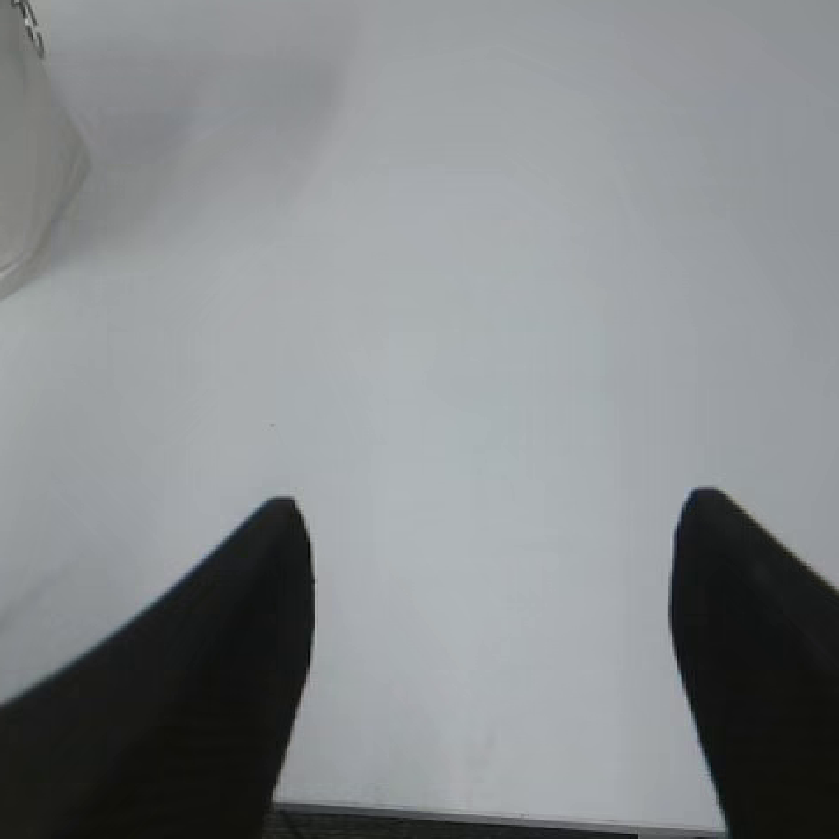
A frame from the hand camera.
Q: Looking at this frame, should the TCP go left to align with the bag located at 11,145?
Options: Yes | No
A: Yes
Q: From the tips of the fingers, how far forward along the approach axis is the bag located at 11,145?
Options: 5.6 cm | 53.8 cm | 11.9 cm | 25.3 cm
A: 25.3 cm
